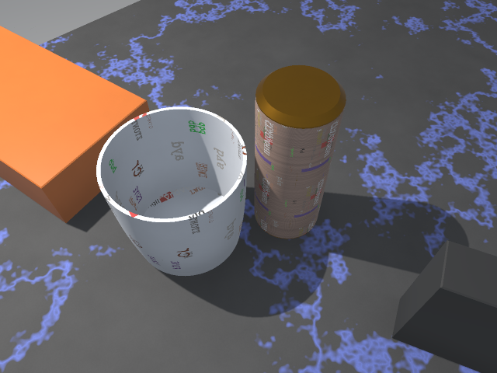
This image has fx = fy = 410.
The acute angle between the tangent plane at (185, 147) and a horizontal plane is 87 deg.
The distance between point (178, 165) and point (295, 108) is 14.1 cm.
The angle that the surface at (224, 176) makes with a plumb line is 5 deg.
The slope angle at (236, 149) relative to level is 89 deg.
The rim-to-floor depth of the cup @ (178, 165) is 8.6 cm.
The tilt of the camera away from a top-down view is 36 deg.
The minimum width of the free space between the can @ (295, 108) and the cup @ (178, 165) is 0.7 cm.
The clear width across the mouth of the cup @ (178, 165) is 9.2 cm.
